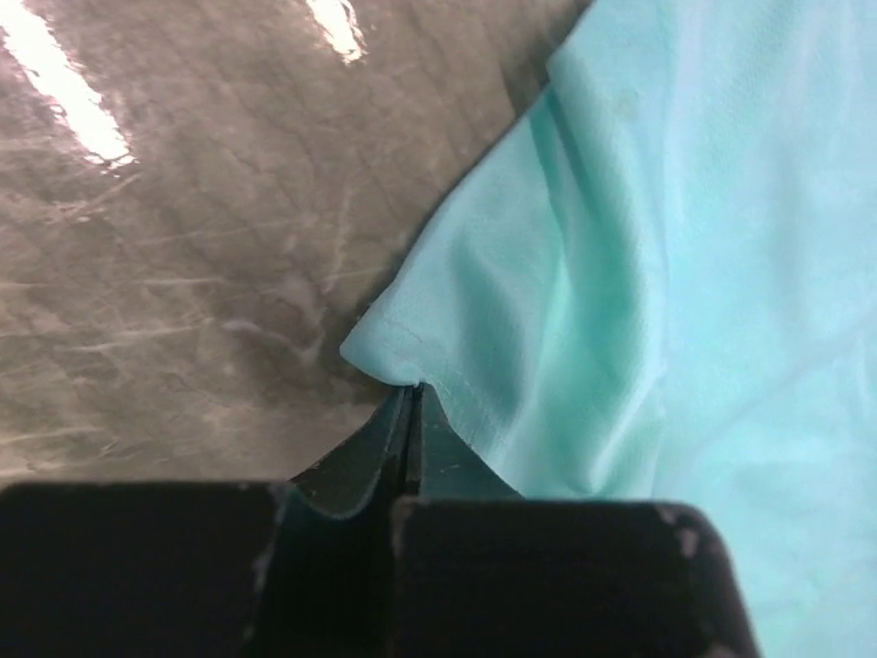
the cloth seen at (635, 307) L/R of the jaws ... right
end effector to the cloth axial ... 20 millimetres
